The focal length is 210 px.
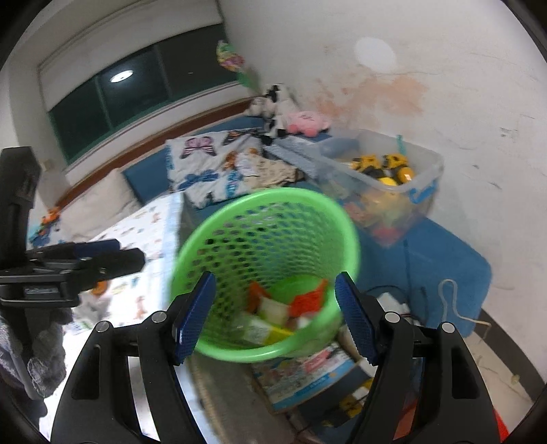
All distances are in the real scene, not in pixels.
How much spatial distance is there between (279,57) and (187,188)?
3.270ft

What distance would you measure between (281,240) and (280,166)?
731mm

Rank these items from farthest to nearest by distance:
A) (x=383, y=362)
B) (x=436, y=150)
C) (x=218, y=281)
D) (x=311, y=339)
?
(x=436, y=150) > (x=218, y=281) > (x=311, y=339) > (x=383, y=362)

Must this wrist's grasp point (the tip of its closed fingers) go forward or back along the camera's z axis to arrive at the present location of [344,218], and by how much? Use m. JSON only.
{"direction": "forward", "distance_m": 0.122}

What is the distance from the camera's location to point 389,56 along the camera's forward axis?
47.9cm

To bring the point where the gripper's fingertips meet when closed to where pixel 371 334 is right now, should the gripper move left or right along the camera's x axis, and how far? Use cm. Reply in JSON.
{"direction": "right", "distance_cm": 3.7}

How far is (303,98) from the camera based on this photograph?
1.079 meters

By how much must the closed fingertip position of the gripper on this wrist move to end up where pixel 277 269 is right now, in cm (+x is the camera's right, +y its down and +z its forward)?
(0.3, 7.1, 32.9)

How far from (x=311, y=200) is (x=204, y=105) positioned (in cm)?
187.6

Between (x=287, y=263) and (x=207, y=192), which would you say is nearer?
(x=287, y=263)

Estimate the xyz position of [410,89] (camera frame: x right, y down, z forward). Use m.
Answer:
(0.448, -0.434, 0.493)

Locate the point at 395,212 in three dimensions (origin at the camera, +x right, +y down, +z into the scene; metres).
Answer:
(0.337, -0.021, 0.526)

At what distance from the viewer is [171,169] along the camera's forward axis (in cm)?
111.0

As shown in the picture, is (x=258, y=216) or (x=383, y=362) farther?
(x=258, y=216)

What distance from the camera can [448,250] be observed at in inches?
20.08

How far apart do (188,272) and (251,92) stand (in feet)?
6.578

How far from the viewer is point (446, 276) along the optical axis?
44.8cm

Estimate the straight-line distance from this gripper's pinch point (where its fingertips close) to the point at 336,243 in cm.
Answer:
17.5

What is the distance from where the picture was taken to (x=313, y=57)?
808 mm

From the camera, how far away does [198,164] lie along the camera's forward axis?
3.678 feet

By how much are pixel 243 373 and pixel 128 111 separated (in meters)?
2.237

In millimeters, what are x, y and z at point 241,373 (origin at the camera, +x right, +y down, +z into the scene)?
(-63, 282, 311)

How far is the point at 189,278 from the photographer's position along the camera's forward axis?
311 mm

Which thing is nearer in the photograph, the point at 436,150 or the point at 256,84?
the point at 436,150

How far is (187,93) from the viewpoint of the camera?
1.644 metres

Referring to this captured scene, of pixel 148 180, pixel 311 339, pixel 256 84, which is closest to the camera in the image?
pixel 311 339

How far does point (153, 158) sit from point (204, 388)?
1.301 meters
